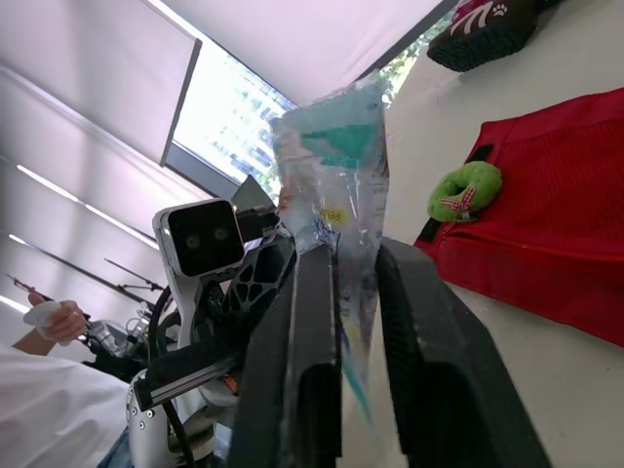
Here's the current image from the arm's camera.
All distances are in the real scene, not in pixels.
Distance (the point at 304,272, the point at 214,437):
28.7 cm
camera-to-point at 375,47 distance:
105.1 cm
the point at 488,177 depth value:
34.6 cm
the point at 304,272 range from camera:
8.1 cm
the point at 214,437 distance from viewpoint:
30.6 cm
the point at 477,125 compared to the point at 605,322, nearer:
The point at 605,322
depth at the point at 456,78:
57.8 cm
